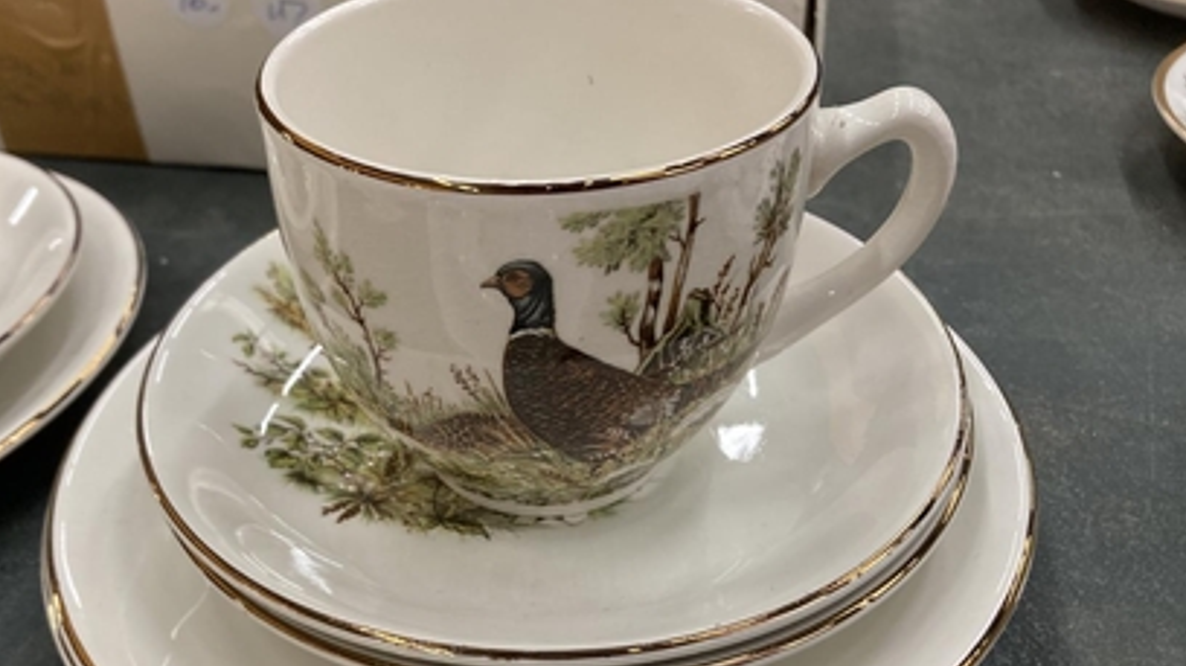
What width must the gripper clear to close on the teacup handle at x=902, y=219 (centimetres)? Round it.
2cm
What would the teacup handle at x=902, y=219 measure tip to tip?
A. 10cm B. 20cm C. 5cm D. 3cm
C
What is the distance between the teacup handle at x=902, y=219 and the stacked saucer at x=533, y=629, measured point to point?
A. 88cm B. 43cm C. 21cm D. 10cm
D
